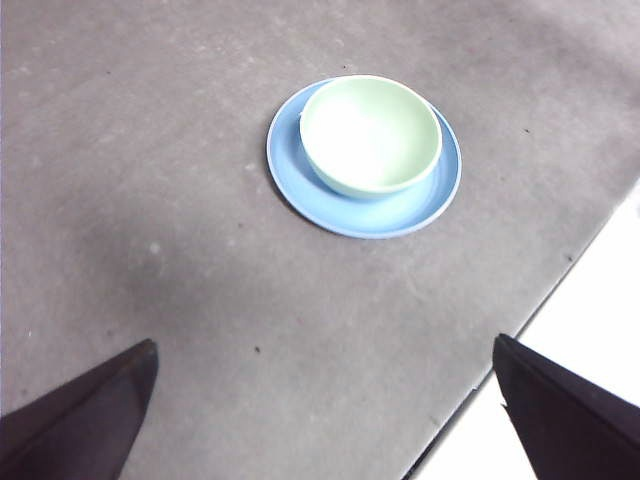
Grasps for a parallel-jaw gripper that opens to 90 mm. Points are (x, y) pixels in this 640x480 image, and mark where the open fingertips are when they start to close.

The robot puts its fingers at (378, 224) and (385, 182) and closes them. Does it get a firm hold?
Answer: Yes

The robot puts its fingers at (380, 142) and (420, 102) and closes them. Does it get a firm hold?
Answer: Yes

